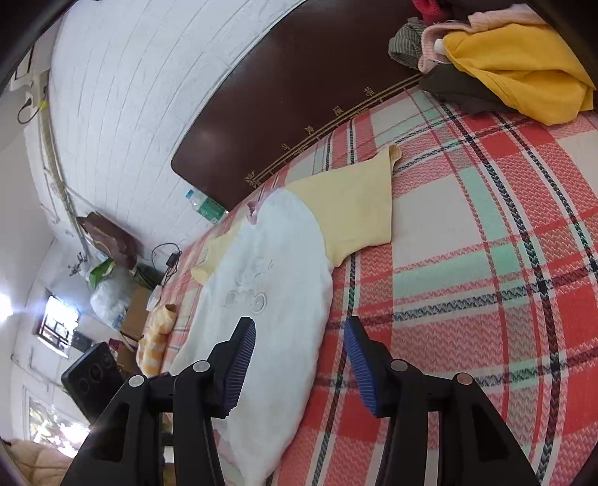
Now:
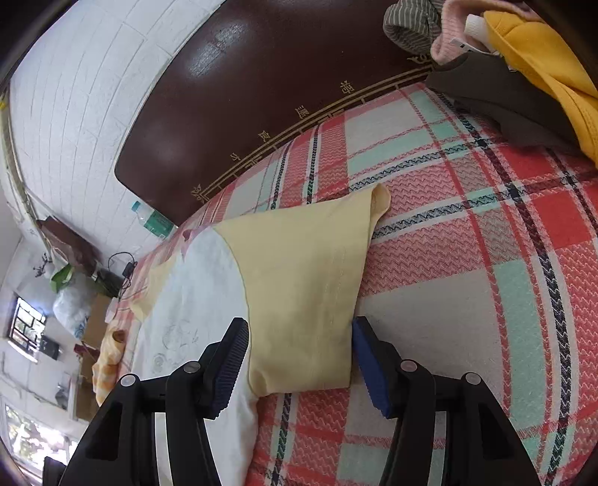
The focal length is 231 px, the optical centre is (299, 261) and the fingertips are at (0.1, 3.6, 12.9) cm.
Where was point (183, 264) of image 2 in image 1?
[252, 221]
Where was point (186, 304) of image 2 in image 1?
[259, 246]
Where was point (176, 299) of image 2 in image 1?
[247, 248]
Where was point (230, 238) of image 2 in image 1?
[300, 191]
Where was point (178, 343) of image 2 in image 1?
[252, 275]
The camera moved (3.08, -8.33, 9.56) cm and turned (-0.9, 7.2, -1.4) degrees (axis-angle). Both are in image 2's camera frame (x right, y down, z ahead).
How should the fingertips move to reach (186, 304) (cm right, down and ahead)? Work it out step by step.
In image 1: (259, 246)
Lens distortion: too large to triangulate
Estimated depth ≈ 25.6 cm
Right of the camera ≈ -13.9 cm
Down from the camera ≈ 5.4 cm
From the fingertips = (right, down, depth) − fingertips = (-13.9, 5.4, 25.6) − (0.1, 3.6, 12.9) = (-14.0, 1.8, 12.7) cm
Between the fingers? no
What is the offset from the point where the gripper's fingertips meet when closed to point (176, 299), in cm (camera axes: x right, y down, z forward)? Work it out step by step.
In image 1: (247, 248)
Lens distortion: too large to triangulate
Estimated depth ≈ 28.5 cm
Right of the camera ≈ -17.0 cm
Down from the camera ≈ 5.3 cm
From the fingertips = (right, down, depth) − fingertips = (-17.0, 5.3, 28.5) − (0.1, 3.6, 12.9) = (-17.1, 1.7, 15.6) cm
Between the fingers? no
